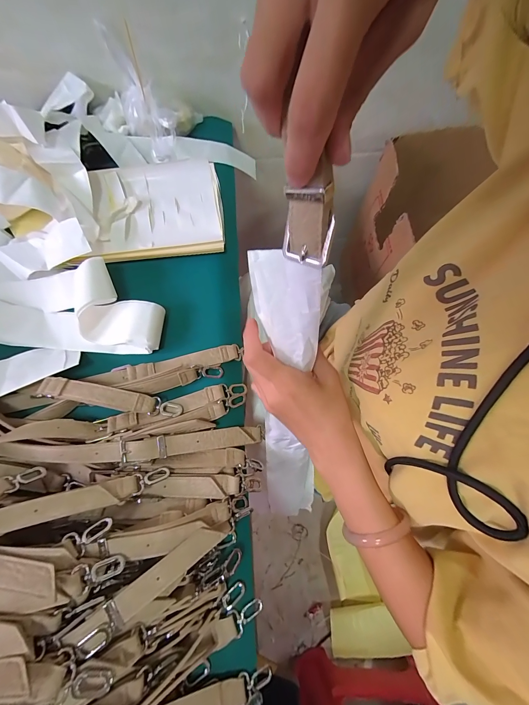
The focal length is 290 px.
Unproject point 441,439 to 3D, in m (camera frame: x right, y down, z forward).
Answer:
(0.114, 0.056, 0.188)

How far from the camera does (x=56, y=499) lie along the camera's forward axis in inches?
11.70

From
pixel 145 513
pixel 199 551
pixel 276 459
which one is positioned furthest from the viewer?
pixel 276 459

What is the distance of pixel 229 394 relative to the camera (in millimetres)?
409

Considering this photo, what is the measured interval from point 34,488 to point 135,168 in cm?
52.1

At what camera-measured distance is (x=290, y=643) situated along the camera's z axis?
911 mm

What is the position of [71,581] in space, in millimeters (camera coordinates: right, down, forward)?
(-173, 207, 262)

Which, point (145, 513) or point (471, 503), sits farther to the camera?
point (145, 513)

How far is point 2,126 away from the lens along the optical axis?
1.504ft

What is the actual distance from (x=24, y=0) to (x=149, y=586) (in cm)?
80.0

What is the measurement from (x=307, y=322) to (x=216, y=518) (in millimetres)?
252

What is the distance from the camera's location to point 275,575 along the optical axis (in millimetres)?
957

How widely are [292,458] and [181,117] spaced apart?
2.054ft

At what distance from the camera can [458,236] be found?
21.7 centimetres

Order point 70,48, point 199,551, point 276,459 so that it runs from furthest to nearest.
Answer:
point 70,48
point 276,459
point 199,551

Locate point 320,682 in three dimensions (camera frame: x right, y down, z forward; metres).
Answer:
(0.152, 0.893, 0.787)

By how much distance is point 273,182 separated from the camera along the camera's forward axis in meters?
0.786

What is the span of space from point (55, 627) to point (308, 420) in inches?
11.29

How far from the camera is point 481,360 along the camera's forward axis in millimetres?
168

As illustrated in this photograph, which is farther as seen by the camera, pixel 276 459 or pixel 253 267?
pixel 276 459

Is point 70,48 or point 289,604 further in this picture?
point 289,604

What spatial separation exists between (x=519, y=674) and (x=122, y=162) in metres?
0.758

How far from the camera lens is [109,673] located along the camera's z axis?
0.809 feet
